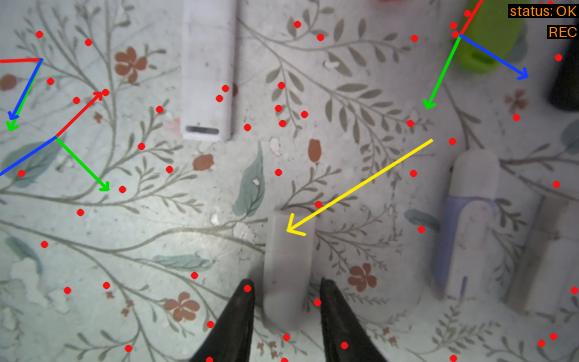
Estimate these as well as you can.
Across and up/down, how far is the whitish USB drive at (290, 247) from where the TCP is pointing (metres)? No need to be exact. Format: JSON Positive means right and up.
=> {"right_m": 0.00, "up_m": 0.02}
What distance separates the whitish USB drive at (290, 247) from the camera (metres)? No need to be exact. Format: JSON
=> {"value_m": 0.09}
